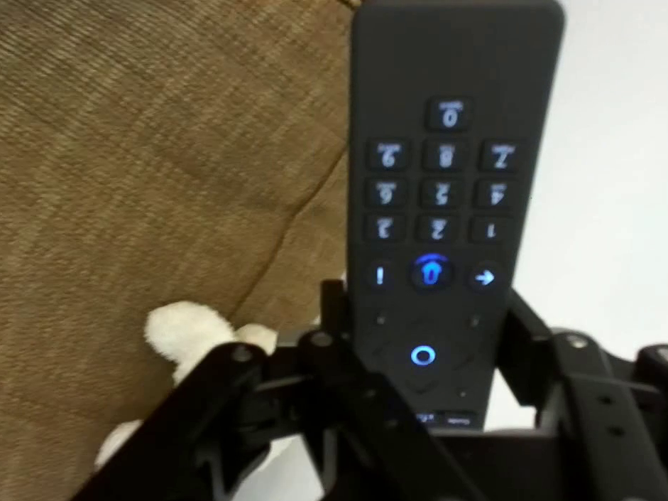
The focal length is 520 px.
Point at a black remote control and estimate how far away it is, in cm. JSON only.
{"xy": [456, 63], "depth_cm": 11.7}
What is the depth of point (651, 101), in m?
0.396
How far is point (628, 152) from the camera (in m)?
0.399
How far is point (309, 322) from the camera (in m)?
0.405
